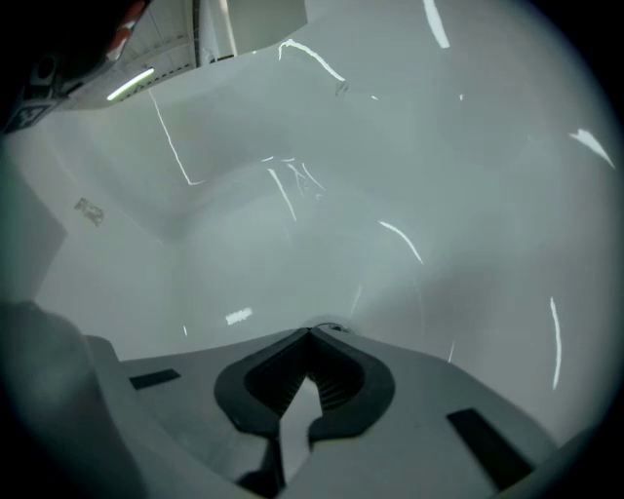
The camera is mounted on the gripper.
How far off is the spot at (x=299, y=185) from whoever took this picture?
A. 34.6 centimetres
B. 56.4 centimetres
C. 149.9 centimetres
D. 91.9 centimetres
A. 34.6 centimetres

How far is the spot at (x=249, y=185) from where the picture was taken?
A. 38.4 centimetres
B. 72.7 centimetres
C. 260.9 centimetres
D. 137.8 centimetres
A. 38.4 centimetres

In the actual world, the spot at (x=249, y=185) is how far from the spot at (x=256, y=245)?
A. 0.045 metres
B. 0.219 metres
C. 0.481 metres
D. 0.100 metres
B. 0.219 metres

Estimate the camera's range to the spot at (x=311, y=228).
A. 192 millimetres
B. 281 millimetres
B. 281 millimetres

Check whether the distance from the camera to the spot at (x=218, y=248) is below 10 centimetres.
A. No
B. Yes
A. No

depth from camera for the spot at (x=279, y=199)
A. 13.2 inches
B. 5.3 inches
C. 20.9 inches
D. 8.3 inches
A. 13.2 inches

